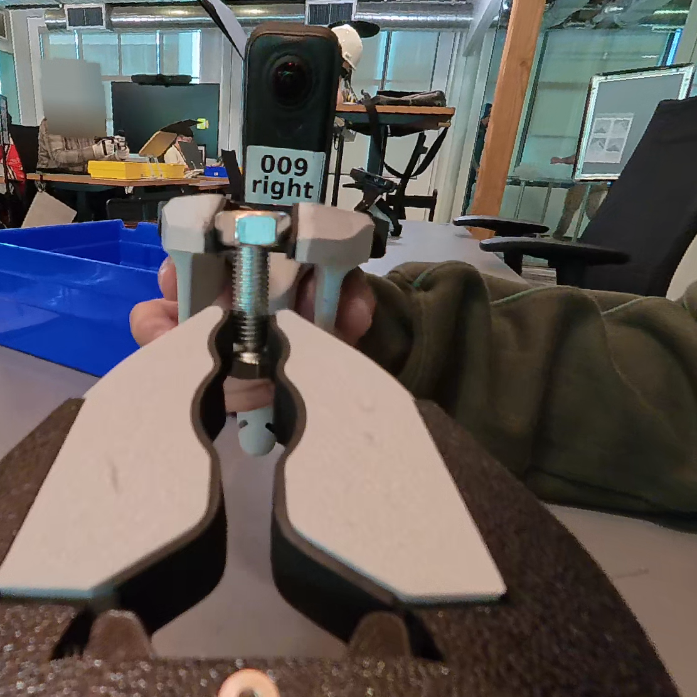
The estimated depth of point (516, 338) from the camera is 0.289 m.
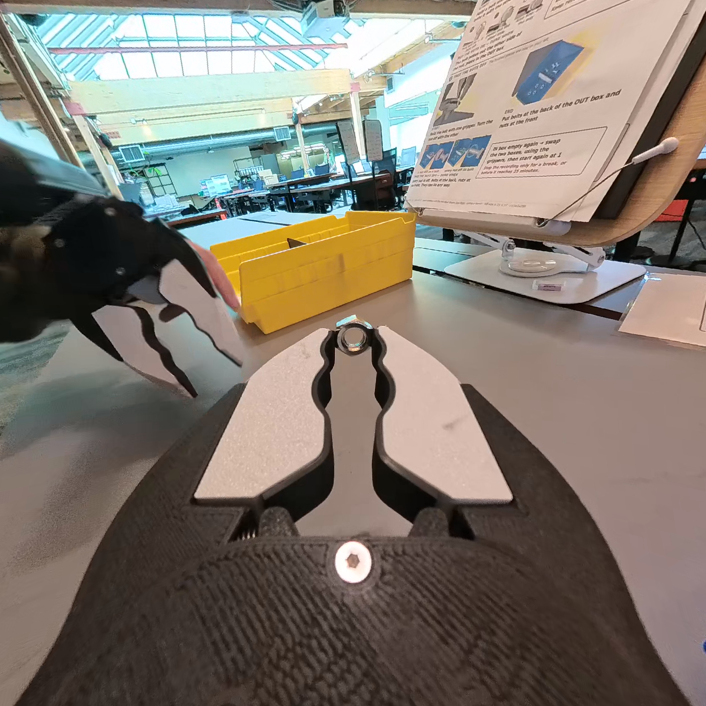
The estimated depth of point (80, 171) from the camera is 0.213 m.
